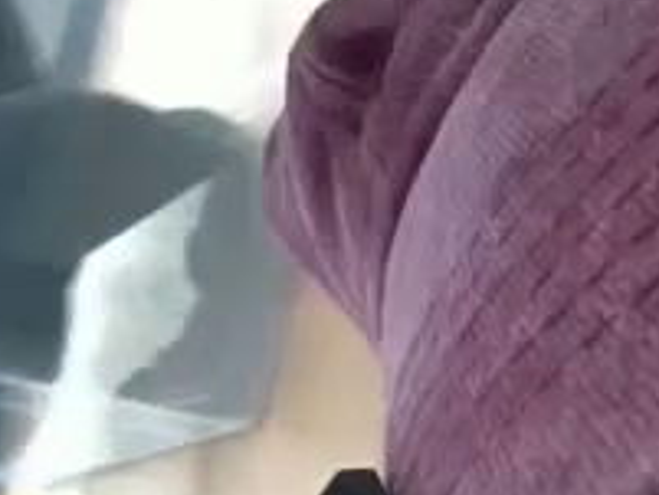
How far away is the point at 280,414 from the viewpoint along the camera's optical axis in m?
0.357

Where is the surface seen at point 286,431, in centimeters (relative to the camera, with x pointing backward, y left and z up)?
(-35.0, 1.4, -6.1)

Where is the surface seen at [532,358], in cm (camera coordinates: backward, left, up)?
(-9.9, -1.9, -1.1)

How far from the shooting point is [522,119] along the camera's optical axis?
0.119 metres

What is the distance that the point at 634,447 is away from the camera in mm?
83

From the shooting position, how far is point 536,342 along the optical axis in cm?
9.9

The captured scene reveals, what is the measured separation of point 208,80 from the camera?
365mm

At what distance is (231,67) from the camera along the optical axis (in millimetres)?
374

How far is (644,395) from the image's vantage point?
3.39 inches

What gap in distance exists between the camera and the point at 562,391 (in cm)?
9.3

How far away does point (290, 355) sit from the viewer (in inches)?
14.29
